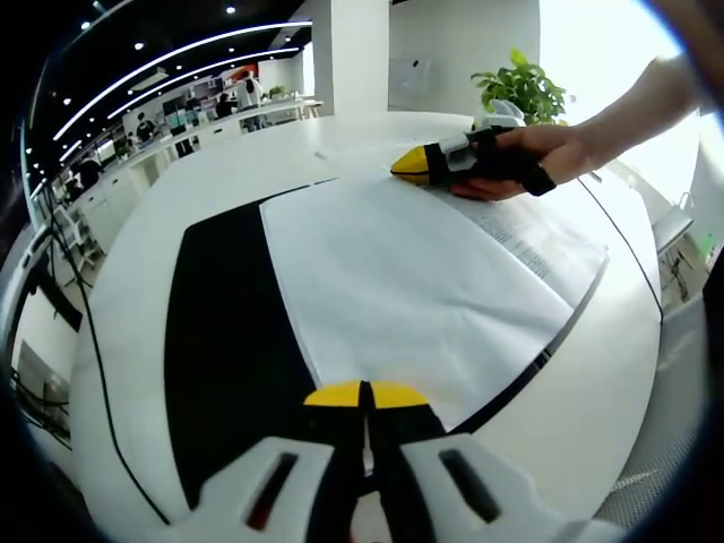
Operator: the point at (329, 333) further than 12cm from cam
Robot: Yep.
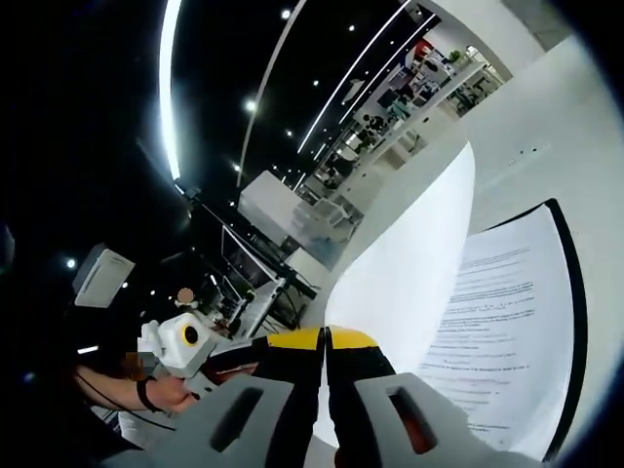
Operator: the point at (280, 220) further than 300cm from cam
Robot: Yep.
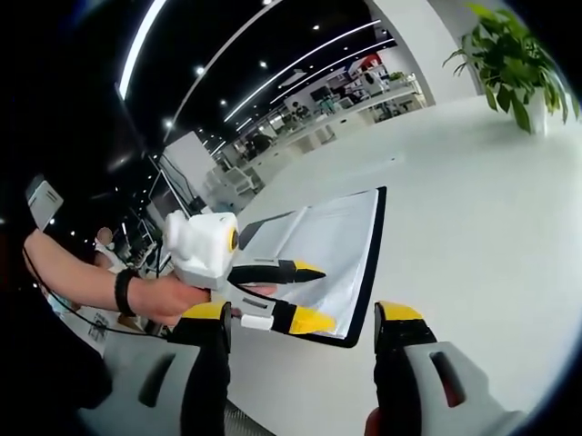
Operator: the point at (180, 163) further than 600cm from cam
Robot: Nope.
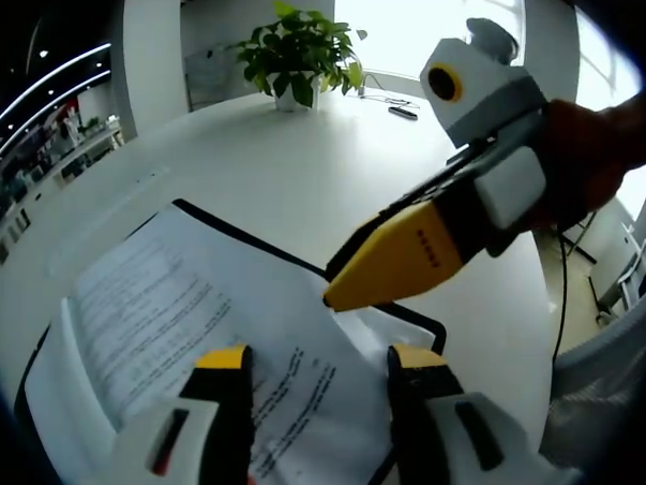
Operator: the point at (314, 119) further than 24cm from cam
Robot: Yep.
